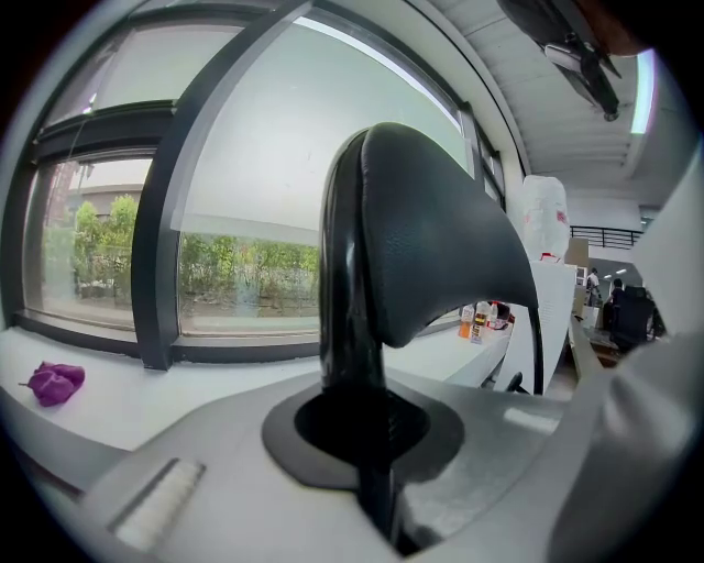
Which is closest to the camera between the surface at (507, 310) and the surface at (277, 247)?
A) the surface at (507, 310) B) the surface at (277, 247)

B

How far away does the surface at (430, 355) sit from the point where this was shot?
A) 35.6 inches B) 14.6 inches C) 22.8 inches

C

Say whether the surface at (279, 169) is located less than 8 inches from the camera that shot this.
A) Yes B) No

B

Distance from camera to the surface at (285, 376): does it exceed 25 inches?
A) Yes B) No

B

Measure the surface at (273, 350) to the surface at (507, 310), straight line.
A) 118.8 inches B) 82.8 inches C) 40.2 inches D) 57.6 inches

D

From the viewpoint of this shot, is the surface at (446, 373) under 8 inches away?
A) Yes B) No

B

